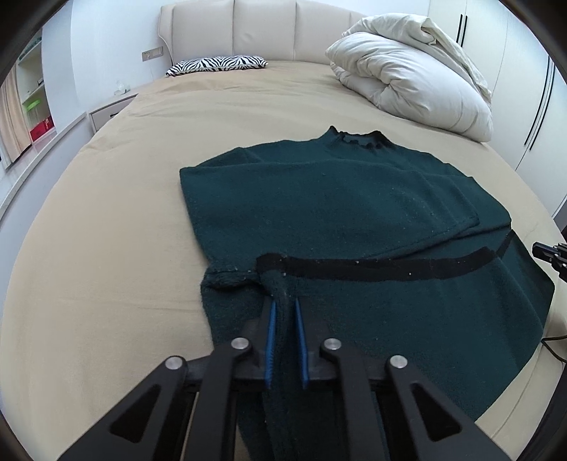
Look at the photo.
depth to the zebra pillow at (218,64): 0.836 m
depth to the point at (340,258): 0.148 m
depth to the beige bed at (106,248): 0.143 m
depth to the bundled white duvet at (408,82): 0.379 m
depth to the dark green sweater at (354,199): 0.185 m
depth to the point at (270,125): 0.309 m
